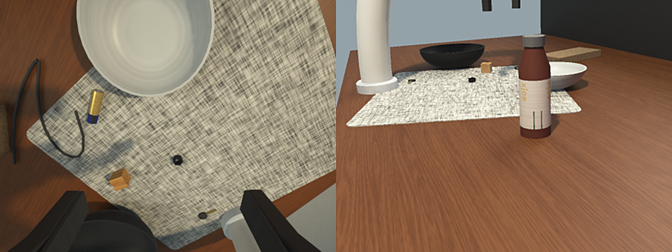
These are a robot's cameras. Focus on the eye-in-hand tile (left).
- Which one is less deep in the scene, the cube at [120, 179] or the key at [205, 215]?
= cube
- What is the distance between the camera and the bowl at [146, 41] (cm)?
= 20.2
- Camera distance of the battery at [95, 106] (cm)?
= 22.3
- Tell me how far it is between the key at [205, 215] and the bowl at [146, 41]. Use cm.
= 33.7
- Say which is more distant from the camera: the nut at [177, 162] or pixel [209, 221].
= pixel [209, 221]
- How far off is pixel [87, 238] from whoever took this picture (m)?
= 0.334
